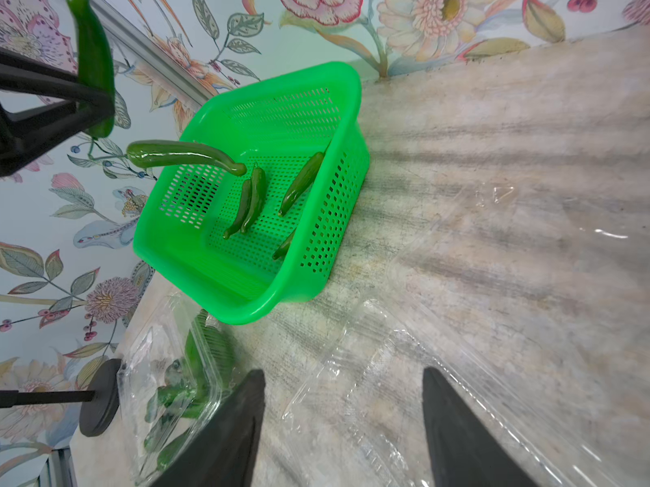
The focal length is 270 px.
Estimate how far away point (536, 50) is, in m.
0.273
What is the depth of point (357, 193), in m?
0.316
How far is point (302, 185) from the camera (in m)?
0.363
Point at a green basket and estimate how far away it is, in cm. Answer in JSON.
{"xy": [276, 120], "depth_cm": 40.4}
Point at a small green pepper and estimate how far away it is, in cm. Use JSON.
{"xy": [304, 179], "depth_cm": 36.0}
